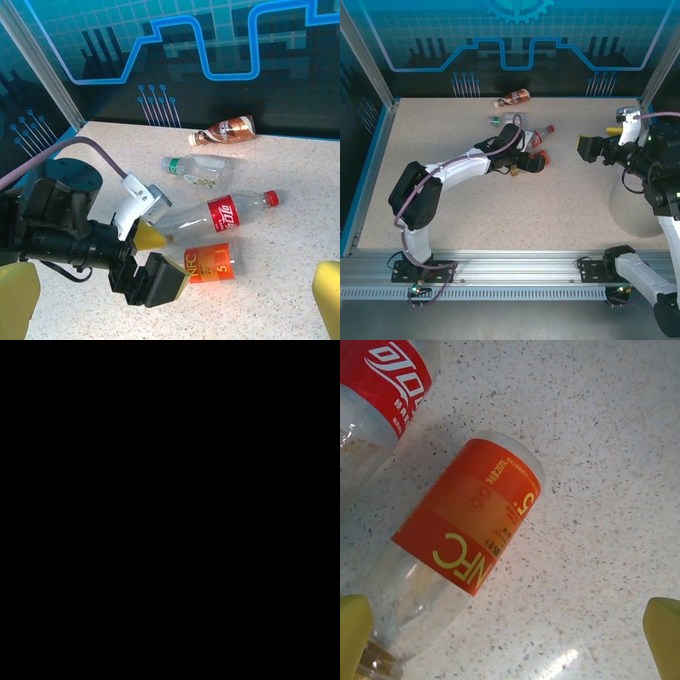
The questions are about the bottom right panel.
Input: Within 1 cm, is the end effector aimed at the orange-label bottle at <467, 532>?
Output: nope
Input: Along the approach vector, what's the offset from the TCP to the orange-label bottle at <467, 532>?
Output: Roughly 5.2 cm.
